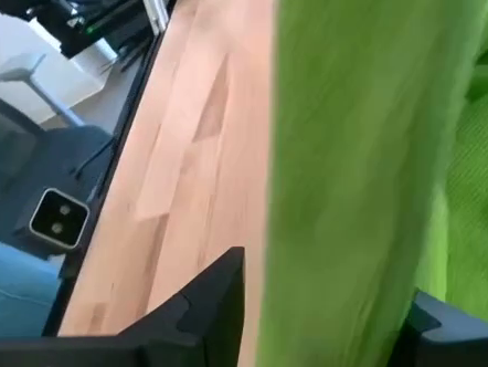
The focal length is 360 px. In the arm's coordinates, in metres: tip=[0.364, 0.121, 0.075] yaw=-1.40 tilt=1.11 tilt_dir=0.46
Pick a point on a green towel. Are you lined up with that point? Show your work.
Green towel: pixel (475, 230)
Spot straight below the gripper: (366, 334)
Gap right in the image ≈ 0.056 m
Gap up in the image ≈ 0.031 m
Image right, in the arm's axes = (cos(yaw), sin(yaw)) = (cos(-1.40), sin(-1.40)) = (0.170, -0.985)
Image up, in the arm's axes = (-sin(yaw), cos(yaw)) = (0.985, 0.170)
Move = gap right × image right + gap up × image up = 0.056 × (0.170, -0.985) + 0.031 × (0.985, 0.170) = (0.040, -0.050) m
Goal = tip + move = (0.364, 0.121) + (0.040, -0.050) = (0.404, 0.071) m
Length of the move = √(0.040² + (-0.050)²) = 0.064 m
Lined up (within 0.02 m)? 0.064 ≥ 0.02, so no
